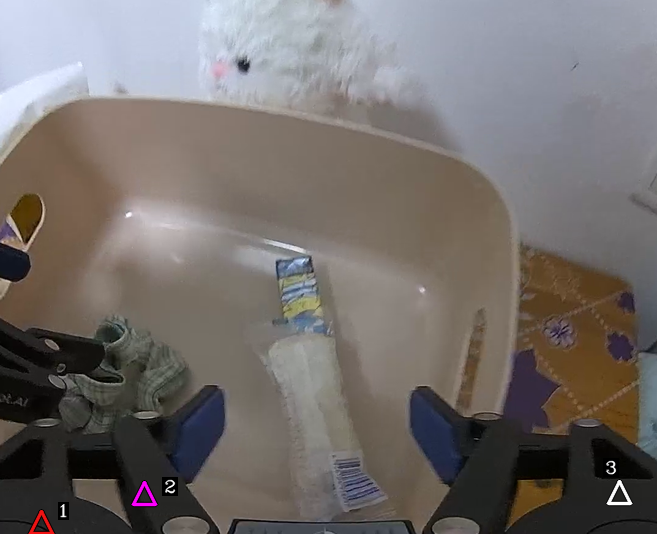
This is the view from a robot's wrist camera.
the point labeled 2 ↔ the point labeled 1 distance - 19 millimetres.
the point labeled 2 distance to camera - 63 millimetres.
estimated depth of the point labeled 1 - 48 millimetres.
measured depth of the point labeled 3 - 56 millimetres.
